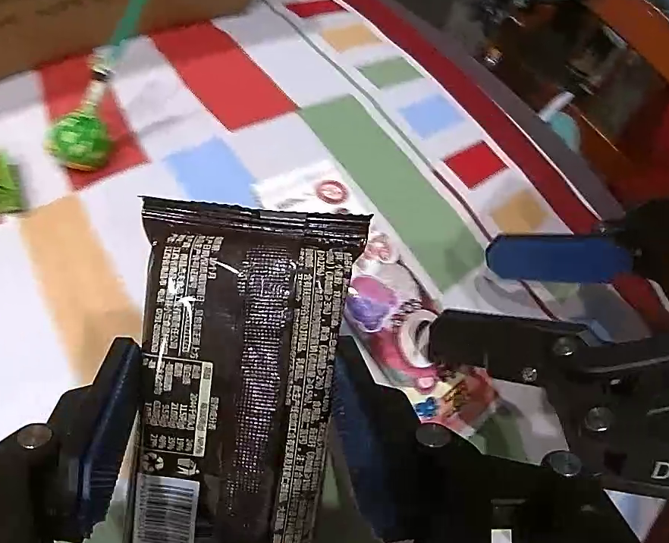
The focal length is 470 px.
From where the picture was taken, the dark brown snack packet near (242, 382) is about 11.3 centimetres away.
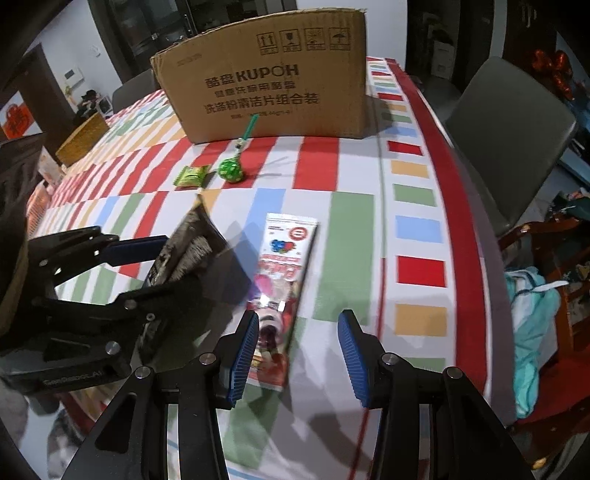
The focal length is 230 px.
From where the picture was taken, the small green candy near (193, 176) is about 22.0 centimetres away.
